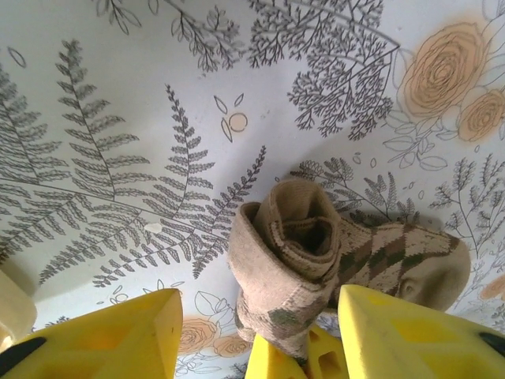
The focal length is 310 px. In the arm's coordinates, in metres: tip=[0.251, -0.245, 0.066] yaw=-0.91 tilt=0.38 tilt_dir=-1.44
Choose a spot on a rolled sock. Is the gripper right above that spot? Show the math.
Rolled sock: pixel (292, 253)
Where the gripper would land: (230, 227)
Error right in the image ~ 0.018 m
Error up in the image ~ 0.000 m
Image right, in the arm's axes = (cos(yaw), sin(yaw)) = (cos(-0.91), sin(-0.91)) = (0.614, -0.790)
Image up, in the arm's axes = (-sin(yaw), cos(yaw)) = (0.790, 0.614)
Move = error right * image right + error up * image up = 0.018 * (0.614, -0.790) + 0.000 * (0.790, 0.614) = (0.011, -0.014) m
Goal = tip + move = (0.251, -0.245) + (0.011, -0.014) = (0.262, -0.259) m
Length of the move = sqrt(0.011**2 + (-0.014)**2) = 0.018 m
Lined up (within 0.02 m)? 0.018 < 0.02, so yes
